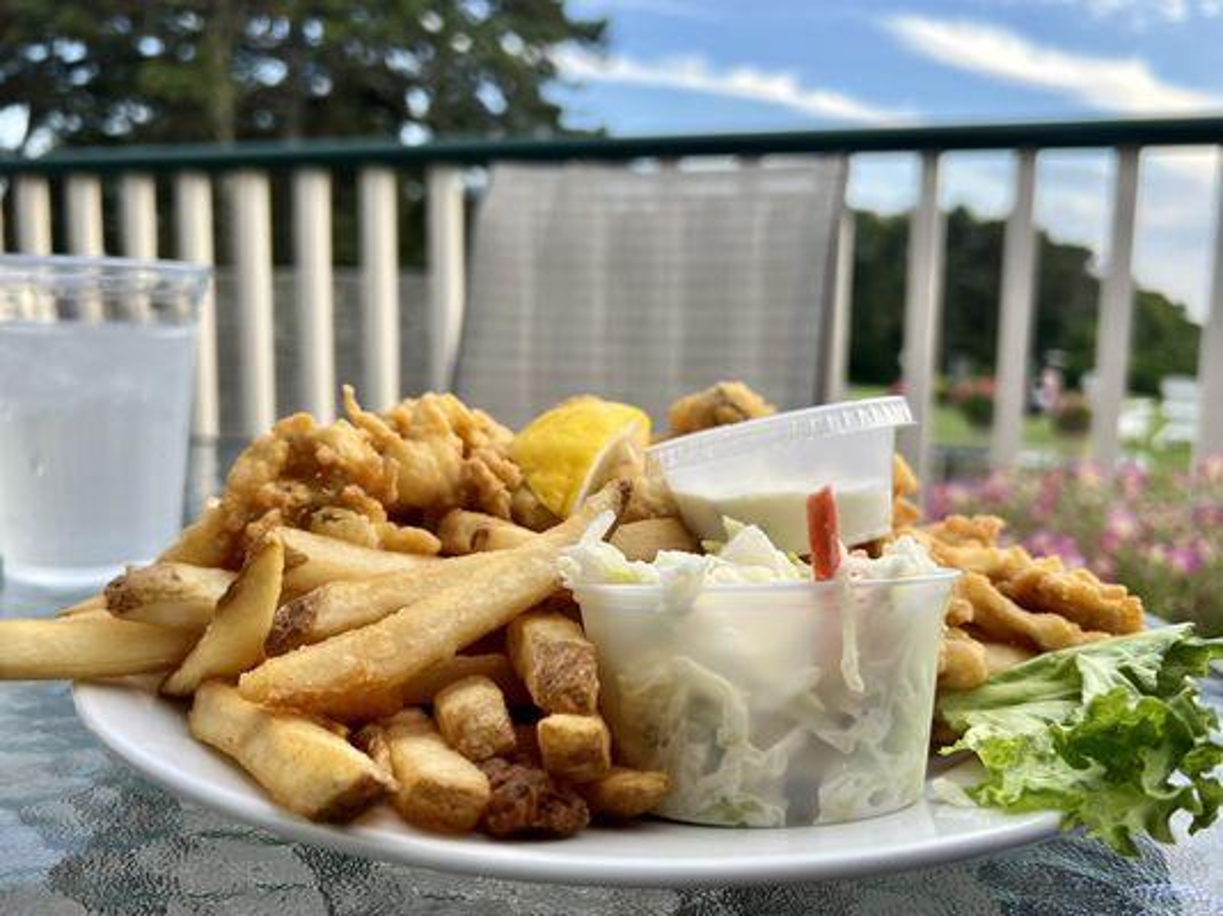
Question: Is the lemon wedge near x=578, y=449 or is the clear plastic cup near x=772, y=695 the farther one from the camera?
Answer: The lemon wedge

Question: In this picture, how far from the camera is the spot at x=456, y=440? Give it in cm.
Answer: 53 cm

Question: Looking at this photo, is the spot at x=1091, y=669 or the white plate near x=576, y=855 farther from where the picture was taken?
Answer: The spot at x=1091, y=669

Question: Using depth, how far is the clear plastic cup near x=772, y=695 from the lemon wedge near x=578, y=449? Give it in cm.
Answer: 12 cm

Question: Is the spot at x=557, y=477 set back farther from the camera than the french fry near x=422, y=626? Write 1 for yes and 0 for no.
Answer: 1

Question: Straight-line distance, the french fry near x=422, y=626 to the white plate near x=576, y=855? Give it in cm.
Answer: 7 cm

Question: What's the range from the camera to the spot at x=750, y=662? Give it in cm.
Answer: 42 cm

